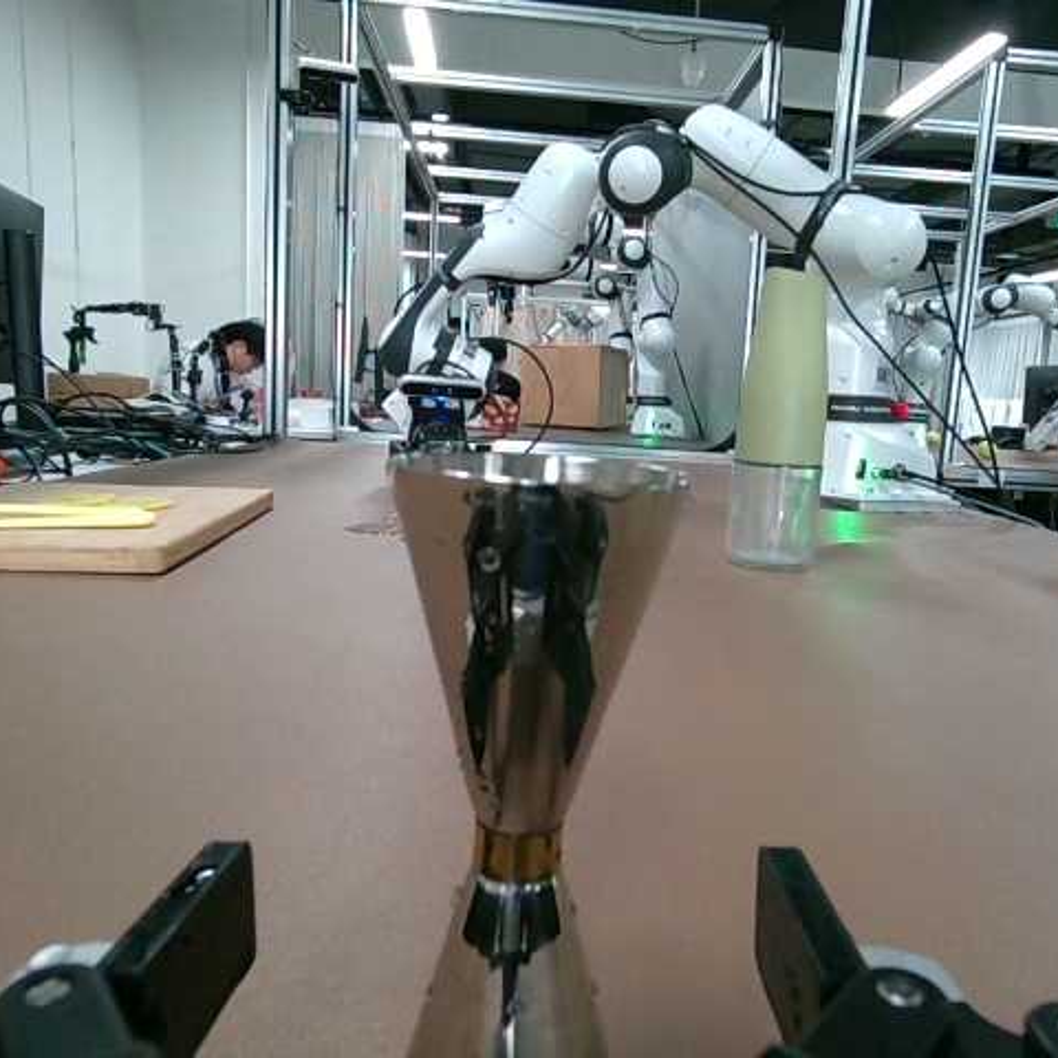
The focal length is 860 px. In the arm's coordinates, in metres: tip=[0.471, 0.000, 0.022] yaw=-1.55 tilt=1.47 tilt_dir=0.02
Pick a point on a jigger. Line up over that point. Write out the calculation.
Jigger: pixel (534, 549)
Going straight down, the gripper lands at: (504, 1027)
Offset right in the image ≈ 0.004 m
Offset up in the image ≈ -0.041 m, ignoring height (the point only appears above the landing spot because of the viewpoint)
Image right, in the arm's axes = (cos(yaw), sin(yaw)) = (cos(-1.55), sin(-1.55)) = (0.021, -1.000)
Image up, in the arm's axes = (-sin(yaw), cos(yaw)) = (1.000, 0.021)
Move = offset right * image right + offset up * image up = 0.004 * (0.021, -1.000) + (-0.041) * (1.000, 0.021) = (-0.041, -0.005) m
Goal = tip + move = (0.471, 0.000) + (-0.041, -0.005) = (0.430, -0.005) m
Length of the move = sqrt((-0.041)^2 + (-0.005)^2) = 0.041 m
Lined up before the move (within 0.02 m)? 0.041 >= 0.02, so no
